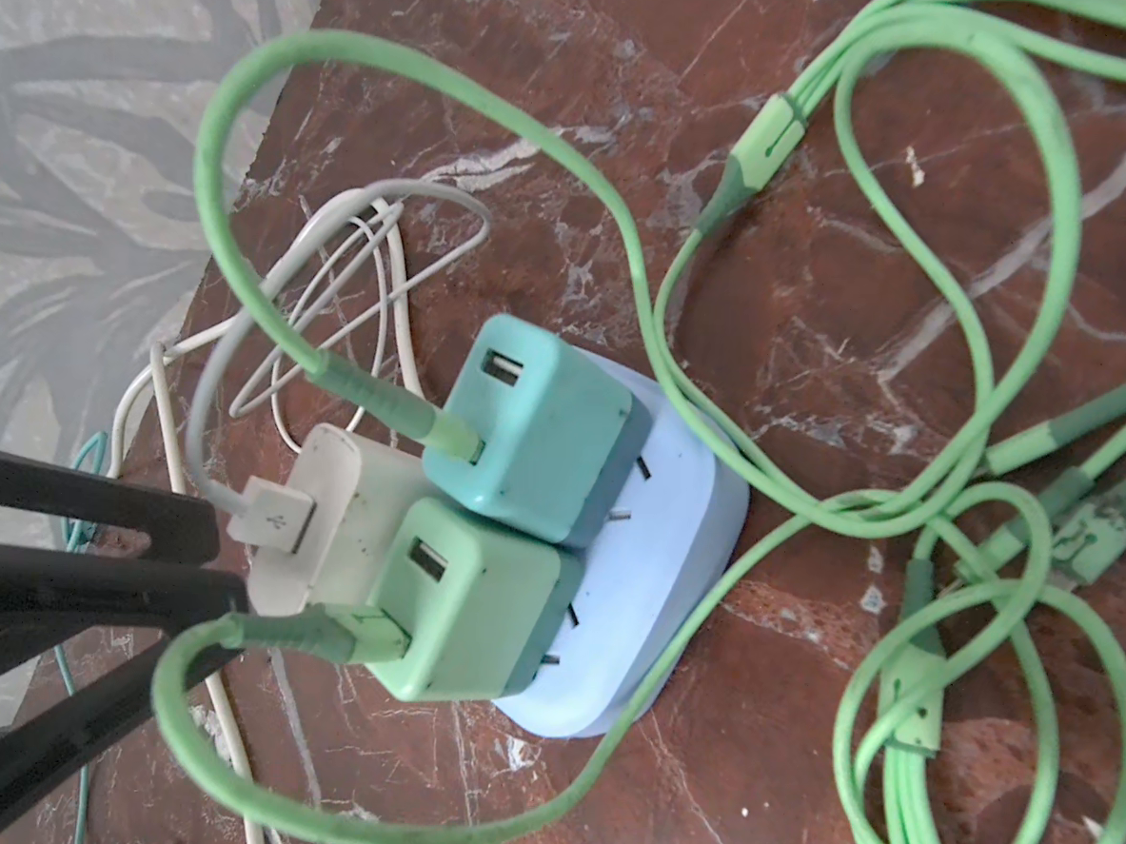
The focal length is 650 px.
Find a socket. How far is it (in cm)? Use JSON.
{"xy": [656, 556], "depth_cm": 16.7}
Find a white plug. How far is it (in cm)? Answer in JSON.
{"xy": [351, 477], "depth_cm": 14.6}
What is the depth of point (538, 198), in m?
0.26
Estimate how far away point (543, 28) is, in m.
0.28
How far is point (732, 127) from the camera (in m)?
0.21
